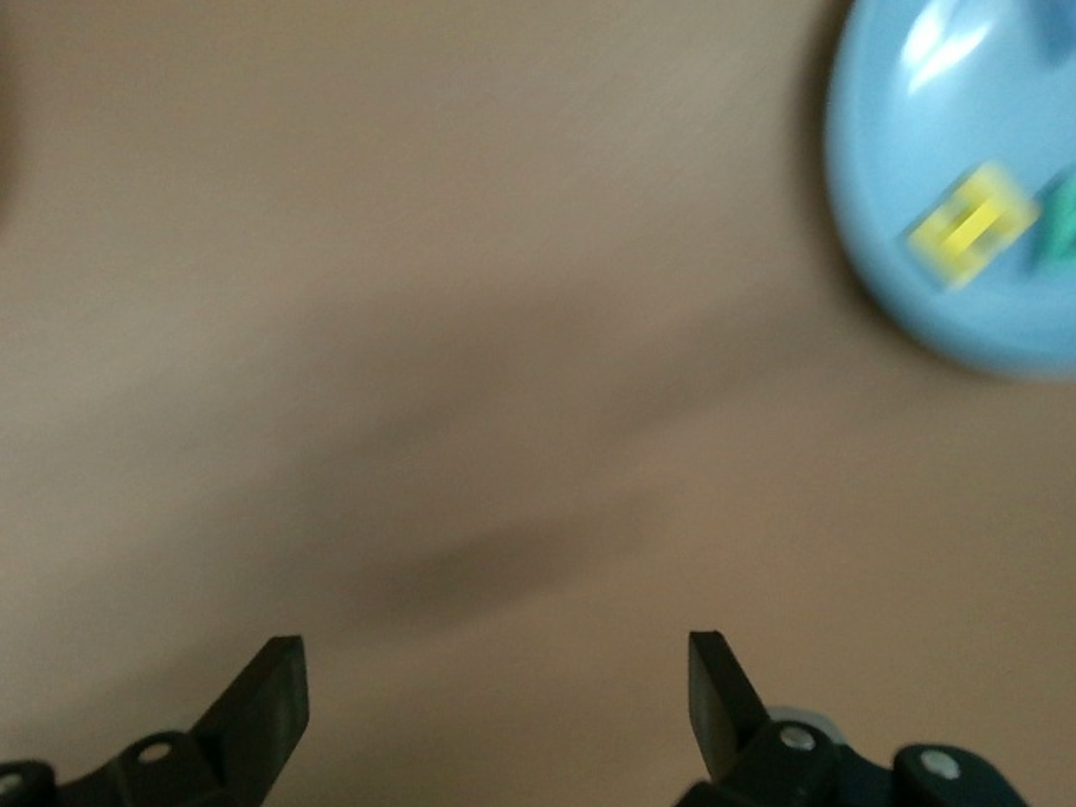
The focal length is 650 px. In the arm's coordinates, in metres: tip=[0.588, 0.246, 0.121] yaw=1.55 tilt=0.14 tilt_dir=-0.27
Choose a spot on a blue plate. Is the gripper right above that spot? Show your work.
Blue plate: pixel (950, 91)
Spot straight below the gripper: (523, 470)
Error right in the picture: about 0.164 m
Error up in the picture: about 0.151 m
Picture right, in the arm's axes = (cos(yaw), sin(yaw)) = (cos(1.55), sin(1.55)) = (0.021, 1.000)
Picture up, in the arm's axes = (-sin(yaw), cos(yaw)) = (-1.000, 0.021)
Move = error right * picture right + error up * picture up = 0.164 * (0.021, 1.000) + 0.151 * (-1.000, 0.021) = (-0.148, 0.167) m
Target = tip + move = (0.588, 0.246) + (-0.148, 0.167) = (0.440, 0.413) m
Length of the move = sqrt((-0.148)^2 + 0.167^2) = 0.223 m
Lined up (within 0.02 m)? 0.223 >= 0.02, so no
